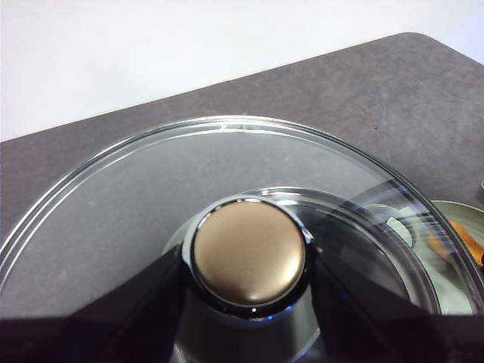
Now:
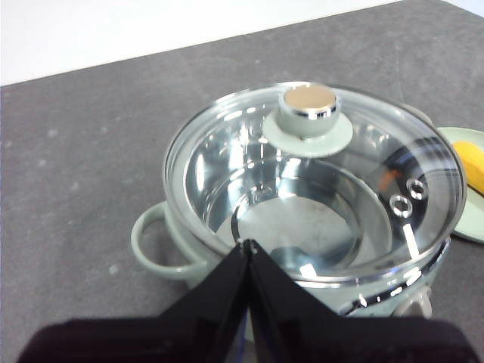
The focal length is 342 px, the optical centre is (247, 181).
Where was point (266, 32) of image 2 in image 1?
[253, 78]
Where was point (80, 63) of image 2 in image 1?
[64, 120]
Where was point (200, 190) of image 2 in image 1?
hidden
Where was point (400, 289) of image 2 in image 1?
out of view
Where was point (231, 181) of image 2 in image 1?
hidden
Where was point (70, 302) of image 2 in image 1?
out of view
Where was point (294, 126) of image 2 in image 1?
hidden
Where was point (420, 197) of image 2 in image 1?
hidden
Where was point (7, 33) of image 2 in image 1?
out of view
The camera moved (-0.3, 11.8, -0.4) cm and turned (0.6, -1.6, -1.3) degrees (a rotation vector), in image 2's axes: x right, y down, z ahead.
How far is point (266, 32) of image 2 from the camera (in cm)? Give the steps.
In image 1: (253, 78)
Lens distortion: small
Corrected for the turn = (253, 78) rotated by (-0.6, 1.6, 1.3) degrees = (265, 82)
Parallax in y = 82 - 32 = 50 px
Pixels from centre = 82 - 181 = -99 px
Depth = (focal length × move down - pixels from centre × move ahead) / parallax = (342 × 11.8 - (-99) × (-0.4)) / 50 = (4035.6 - 39.6) / 50 = 3996 / 50 = 79.9 cm
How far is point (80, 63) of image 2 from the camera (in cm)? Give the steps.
In image 1: (64, 120)
Lens distortion: small
Corrected for the turn = (64, 120) rotated by (-0.6, 1.6, 1.3) degrees = (78, 121)
Parallax in y = 121 - 63 = 58 px
Pixels from centre = 121 - 181 = -60 px
Depth = (focal length × move down - pixels from centre × move ahead) / parallax = (342 × 11.8 - (-60) × (-0.4)) / 58 = (4035.6 - 24) / 58 = 4011.6 / 58 = 69.2 cm
